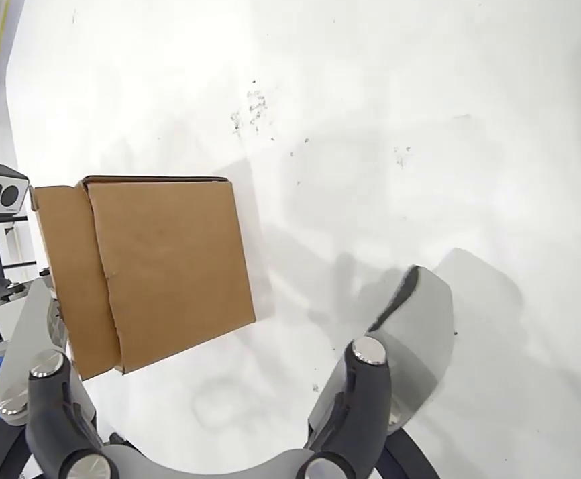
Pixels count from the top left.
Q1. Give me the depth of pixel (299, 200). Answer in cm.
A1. 15.5 cm.

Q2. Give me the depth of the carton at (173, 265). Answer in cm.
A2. 14.4 cm.

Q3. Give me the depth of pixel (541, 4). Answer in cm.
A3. 9.5 cm.

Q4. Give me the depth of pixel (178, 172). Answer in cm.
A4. 21.4 cm.

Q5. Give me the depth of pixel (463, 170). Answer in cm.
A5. 11.3 cm.

